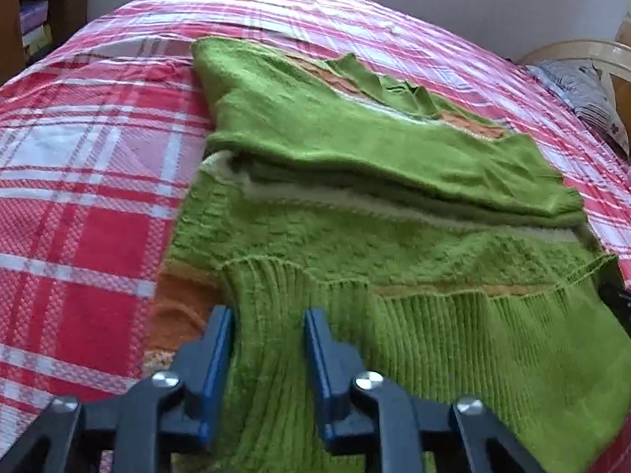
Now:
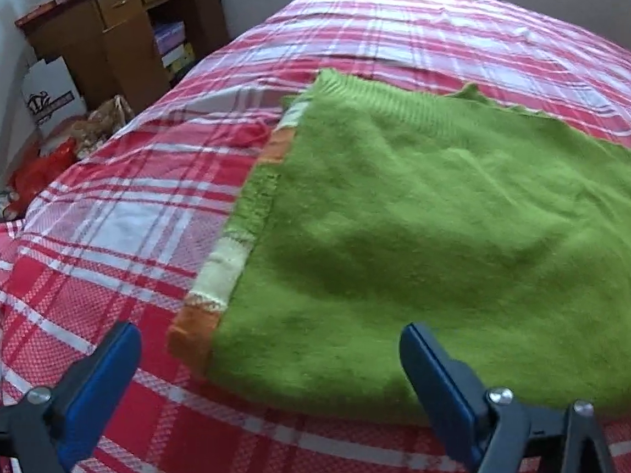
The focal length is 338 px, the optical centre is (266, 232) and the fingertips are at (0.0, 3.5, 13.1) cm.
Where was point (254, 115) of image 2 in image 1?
[162, 59]
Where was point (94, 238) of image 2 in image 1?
[12, 160]
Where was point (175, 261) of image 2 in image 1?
[113, 167]
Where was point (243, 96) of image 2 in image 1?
[149, 44]
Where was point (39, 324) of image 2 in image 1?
out of view
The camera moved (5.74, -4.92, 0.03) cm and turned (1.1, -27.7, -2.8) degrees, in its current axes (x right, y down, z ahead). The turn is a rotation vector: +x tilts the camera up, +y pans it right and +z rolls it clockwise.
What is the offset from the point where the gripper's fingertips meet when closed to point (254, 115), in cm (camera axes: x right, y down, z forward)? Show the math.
In image 1: (162, 59)
Lens distortion: too large to triangulate
Depth ≈ 27.3 cm
Right of the camera ≈ -1.0 cm
Down from the camera ≈ -9.9 cm
Offset = (right, down, depth) − fingertips = (-1.0, -9.9, 27.3) − (0.0, 3.5, 13.1) = (-1.0, -13.4, 14.2) cm
Between the fingers? no
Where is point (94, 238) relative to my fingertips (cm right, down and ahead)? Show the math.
In image 1: (12, 160)
Lens distortion: too large to triangulate
Depth ≈ 21.0 cm
Right of the camera ≈ -11.8 cm
Down from the camera ≈ 0.4 cm
Offset = (right, down, depth) − fingertips = (-11.8, 0.4, 21.0) − (0.0, 3.5, 13.1) = (-11.8, -3.1, 7.9) cm
Between the fingers? no
